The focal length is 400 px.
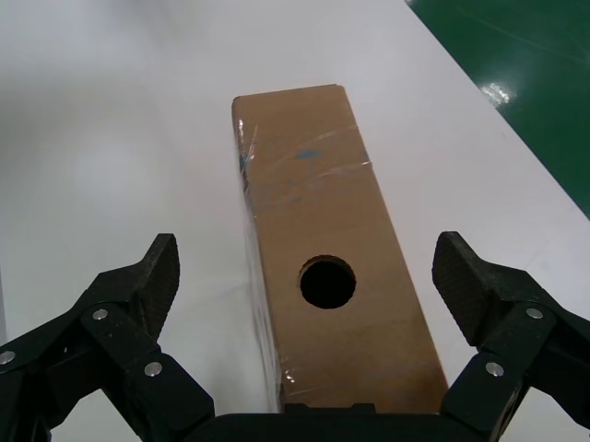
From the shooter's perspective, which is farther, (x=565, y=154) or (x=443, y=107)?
(x=565, y=154)

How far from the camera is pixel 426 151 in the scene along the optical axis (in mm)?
455

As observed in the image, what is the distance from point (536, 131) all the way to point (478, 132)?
95.2 cm

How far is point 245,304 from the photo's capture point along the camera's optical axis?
0.37 m

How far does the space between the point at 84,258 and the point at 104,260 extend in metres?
0.02

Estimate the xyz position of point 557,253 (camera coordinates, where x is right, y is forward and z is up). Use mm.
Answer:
(256, 398, -32)

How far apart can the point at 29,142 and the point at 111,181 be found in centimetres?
11.6

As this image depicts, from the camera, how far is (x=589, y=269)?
38.9cm

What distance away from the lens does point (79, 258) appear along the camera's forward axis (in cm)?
38.3

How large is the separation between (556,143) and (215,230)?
1215 millimetres

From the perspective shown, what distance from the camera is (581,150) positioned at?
121.1 cm

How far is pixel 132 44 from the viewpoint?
0.52 metres

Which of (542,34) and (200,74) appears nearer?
(200,74)

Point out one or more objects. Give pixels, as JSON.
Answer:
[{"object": "box", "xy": [322, 239]}]

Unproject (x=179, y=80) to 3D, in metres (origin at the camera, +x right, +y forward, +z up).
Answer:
(-0.143, 0.491, 0.173)

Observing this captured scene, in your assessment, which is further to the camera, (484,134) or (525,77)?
(525,77)

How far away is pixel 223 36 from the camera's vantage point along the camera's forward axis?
0.53m

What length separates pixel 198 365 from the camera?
1.134 ft
